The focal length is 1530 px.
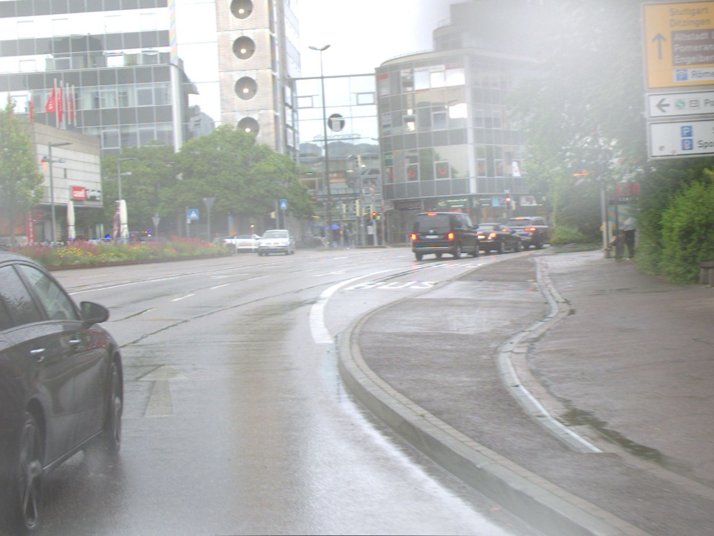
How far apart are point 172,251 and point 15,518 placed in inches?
2709

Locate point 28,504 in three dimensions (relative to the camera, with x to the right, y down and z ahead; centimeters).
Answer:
(-154, 110, 714)

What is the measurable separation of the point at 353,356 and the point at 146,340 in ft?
19.9

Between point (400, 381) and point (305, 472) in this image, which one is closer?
point (305, 472)

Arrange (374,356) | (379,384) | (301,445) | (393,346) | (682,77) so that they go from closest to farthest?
(301,445), (379,384), (374,356), (393,346), (682,77)

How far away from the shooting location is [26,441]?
7.34 meters

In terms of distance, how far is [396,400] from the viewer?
12258 millimetres

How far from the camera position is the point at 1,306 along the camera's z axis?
6.66 m

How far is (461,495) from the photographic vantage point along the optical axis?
28.3 ft

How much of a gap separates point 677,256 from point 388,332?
580 inches

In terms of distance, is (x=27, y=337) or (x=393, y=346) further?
(x=393, y=346)

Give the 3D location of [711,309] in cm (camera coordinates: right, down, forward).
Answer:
(505, 59, 2187)

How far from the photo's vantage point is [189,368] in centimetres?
1657

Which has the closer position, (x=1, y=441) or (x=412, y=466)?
(x=1, y=441)

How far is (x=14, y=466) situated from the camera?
6.49 meters

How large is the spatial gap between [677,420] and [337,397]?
152 inches

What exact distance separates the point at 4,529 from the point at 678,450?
4270 mm

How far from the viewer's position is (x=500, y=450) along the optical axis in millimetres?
9383

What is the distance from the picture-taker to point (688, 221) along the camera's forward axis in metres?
32.3

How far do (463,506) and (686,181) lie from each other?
2788 centimetres

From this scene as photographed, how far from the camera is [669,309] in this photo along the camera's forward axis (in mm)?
22601

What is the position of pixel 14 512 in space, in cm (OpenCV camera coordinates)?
(-146, 104, 652)

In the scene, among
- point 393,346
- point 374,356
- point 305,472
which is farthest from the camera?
point 393,346
